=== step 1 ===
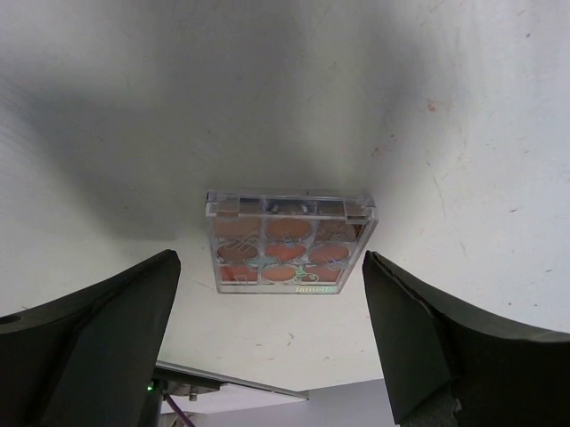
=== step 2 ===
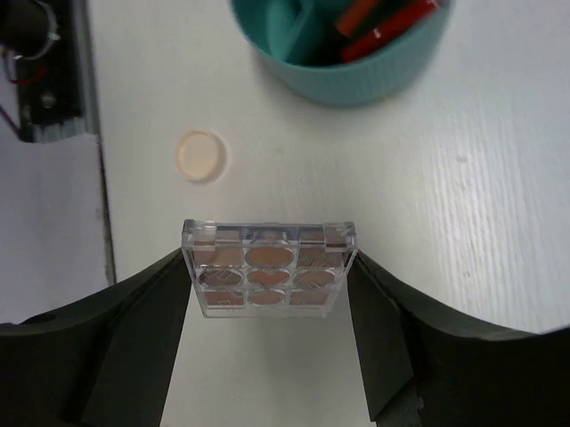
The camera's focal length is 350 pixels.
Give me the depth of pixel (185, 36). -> It's roughly 35.4 cm from the lens.
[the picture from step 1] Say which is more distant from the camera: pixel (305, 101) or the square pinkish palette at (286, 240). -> The square pinkish palette at (286, 240), it's more distant.
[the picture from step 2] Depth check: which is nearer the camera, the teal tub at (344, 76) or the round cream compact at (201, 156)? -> I'd say the teal tub.
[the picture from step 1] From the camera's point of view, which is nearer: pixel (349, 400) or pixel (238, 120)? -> Pixel (238, 120) is in front.
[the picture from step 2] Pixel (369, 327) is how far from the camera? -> Looks like 11.1 cm.
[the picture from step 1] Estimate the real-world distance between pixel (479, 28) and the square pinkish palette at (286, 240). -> Around 9.8 cm, point to point.
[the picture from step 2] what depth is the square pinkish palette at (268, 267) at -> Roughly 13.6 cm.
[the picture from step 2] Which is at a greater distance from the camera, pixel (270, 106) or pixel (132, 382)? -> It's pixel (270, 106).
